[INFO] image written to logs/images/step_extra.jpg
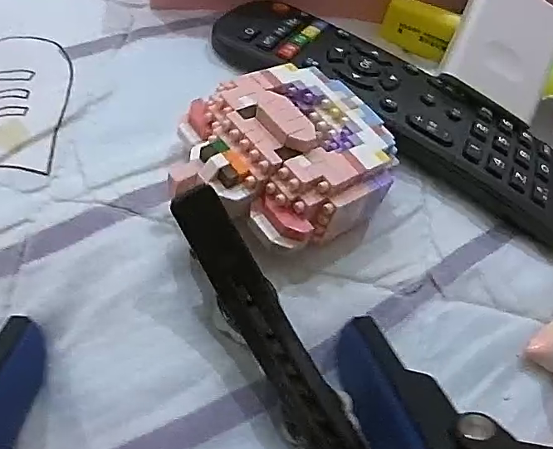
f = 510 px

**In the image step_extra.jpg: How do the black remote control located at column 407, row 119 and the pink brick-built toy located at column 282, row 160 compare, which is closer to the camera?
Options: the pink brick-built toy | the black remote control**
the pink brick-built toy

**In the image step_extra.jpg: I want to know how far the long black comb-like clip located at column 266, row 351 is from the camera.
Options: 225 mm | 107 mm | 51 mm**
107 mm

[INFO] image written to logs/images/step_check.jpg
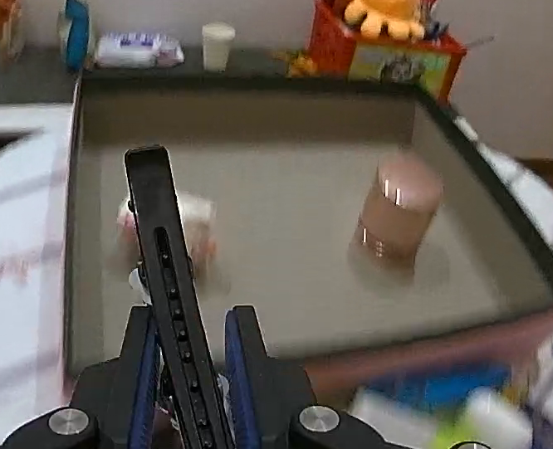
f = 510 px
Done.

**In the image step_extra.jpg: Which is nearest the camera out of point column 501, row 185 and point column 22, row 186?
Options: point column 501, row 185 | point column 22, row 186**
point column 22, row 186

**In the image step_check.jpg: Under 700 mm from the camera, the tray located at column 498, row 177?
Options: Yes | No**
Yes

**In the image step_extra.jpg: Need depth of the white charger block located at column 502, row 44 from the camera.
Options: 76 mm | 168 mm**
168 mm

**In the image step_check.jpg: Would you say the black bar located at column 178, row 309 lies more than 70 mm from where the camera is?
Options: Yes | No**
Yes

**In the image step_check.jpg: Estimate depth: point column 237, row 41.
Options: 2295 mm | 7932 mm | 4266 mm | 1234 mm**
1234 mm

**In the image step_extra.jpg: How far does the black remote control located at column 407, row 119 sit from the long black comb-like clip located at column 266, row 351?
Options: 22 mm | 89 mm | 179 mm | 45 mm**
89 mm

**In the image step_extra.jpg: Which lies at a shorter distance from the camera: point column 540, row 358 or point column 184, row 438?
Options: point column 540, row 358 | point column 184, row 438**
point column 184, row 438

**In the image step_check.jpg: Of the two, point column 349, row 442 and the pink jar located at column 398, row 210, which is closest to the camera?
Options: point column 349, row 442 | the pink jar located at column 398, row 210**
point column 349, row 442

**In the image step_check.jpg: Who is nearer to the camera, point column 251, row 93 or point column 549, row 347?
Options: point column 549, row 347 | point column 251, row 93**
point column 549, row 347

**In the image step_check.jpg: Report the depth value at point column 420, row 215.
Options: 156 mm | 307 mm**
307 mm

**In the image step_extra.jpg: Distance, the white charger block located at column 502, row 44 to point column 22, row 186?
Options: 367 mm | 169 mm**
169 mm

